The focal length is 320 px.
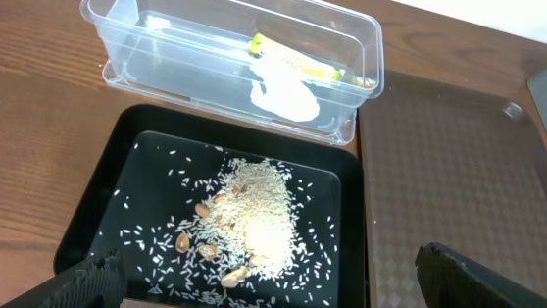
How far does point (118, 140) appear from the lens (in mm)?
329

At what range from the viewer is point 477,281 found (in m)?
0.07

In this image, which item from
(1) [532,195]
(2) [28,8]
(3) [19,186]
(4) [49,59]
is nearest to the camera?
(3) [19,186]

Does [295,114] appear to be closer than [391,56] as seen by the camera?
Yes

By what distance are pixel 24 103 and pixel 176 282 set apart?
10.56 inches

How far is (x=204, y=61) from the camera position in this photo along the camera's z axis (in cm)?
33.3

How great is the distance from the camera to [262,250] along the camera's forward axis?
1.089 ft

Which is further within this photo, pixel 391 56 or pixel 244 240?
pixel 391 56

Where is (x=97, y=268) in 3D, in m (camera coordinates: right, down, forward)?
(-0.047, 0.030, 0.083)

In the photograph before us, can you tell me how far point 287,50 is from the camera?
439 millimetres

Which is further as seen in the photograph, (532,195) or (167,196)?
(532,195)

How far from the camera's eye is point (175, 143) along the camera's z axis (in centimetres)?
36.8

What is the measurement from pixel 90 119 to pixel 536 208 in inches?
23.23

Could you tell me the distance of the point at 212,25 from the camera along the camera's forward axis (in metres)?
0.44

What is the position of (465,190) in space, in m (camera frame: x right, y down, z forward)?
(0.256, 0.049, 0.428)

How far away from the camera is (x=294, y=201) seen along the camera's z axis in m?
0.37

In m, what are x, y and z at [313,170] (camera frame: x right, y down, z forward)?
(0.048, 0.020, 0.391)

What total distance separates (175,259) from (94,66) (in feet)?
0.87

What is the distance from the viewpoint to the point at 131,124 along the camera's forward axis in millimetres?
347

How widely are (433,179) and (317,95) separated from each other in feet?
0.68

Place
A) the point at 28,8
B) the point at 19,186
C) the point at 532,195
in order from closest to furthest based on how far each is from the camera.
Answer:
the point at 19,186
the point at 28,8
the point at 532,195

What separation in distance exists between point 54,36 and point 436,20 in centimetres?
63.8

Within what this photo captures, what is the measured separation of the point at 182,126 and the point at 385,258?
0.898ft
